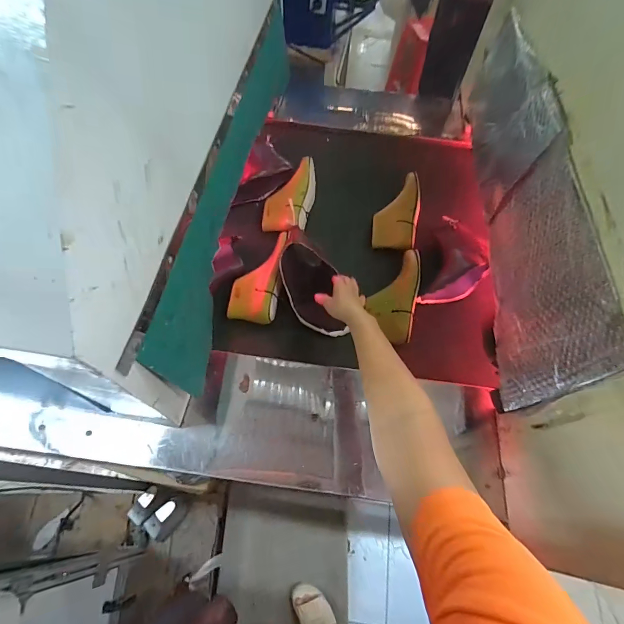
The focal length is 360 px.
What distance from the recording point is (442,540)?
267mm

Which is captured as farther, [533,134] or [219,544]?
[219,544]

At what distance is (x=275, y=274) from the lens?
794 mm

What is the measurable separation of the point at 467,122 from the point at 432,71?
0.75m

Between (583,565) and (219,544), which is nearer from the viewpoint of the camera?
(583,565)

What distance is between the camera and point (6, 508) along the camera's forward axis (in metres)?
1.10

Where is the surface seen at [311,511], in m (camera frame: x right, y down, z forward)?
(-0.003, 0.666, 1.198)

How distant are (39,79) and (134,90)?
0.13m

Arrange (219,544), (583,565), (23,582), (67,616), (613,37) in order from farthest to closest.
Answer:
(219,544) > (67,616) > (23,582) > (613,37) > (583,565)

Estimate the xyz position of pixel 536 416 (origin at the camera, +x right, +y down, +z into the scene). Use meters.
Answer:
(0.351, 0.164, 0.563)

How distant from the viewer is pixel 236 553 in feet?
3.81

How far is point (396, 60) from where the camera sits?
92.42 inches

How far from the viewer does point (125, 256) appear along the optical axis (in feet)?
1.35

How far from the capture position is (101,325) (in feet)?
1.26

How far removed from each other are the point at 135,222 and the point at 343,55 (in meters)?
1.64

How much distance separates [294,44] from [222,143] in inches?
44.73

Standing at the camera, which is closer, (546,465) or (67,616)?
(546,465)

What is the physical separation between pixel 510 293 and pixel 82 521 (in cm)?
139.2

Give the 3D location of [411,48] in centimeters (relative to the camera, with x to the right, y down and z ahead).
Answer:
(57.1, -151.0, 205.7)

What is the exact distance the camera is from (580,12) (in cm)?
62.0

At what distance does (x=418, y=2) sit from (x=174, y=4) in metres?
1.15

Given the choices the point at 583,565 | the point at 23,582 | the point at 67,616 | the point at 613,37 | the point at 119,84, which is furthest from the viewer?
the point at 67,616

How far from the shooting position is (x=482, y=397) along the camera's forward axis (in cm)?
70.2
